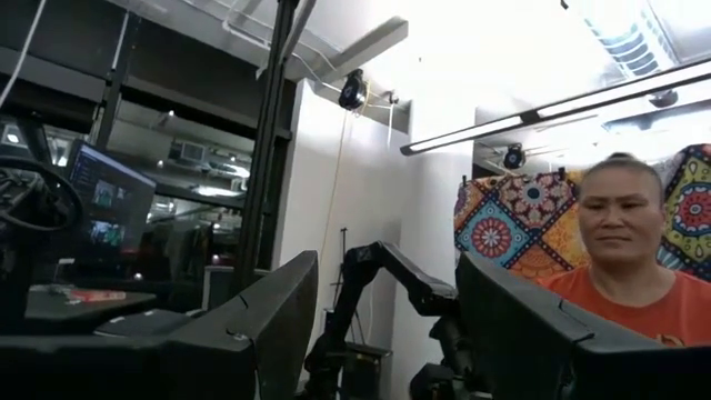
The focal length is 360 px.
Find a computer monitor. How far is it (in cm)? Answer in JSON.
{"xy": [114, 190], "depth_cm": 133.5}
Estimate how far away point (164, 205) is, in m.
3.485
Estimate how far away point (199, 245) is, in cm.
357.6
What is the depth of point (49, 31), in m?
2.840
